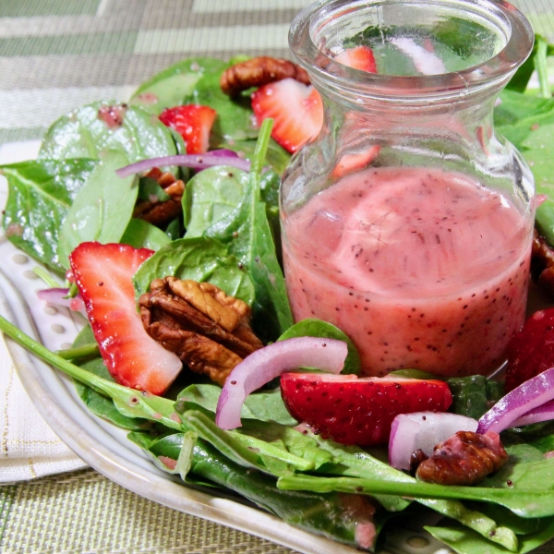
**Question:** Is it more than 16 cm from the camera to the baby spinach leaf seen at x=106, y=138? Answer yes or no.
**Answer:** Yes.

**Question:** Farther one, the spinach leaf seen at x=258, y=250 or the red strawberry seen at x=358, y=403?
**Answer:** The spinach leaf, I'd say.

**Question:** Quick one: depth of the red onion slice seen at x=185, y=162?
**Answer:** 30.4 cm or so.

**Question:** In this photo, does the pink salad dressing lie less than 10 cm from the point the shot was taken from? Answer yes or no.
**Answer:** No.

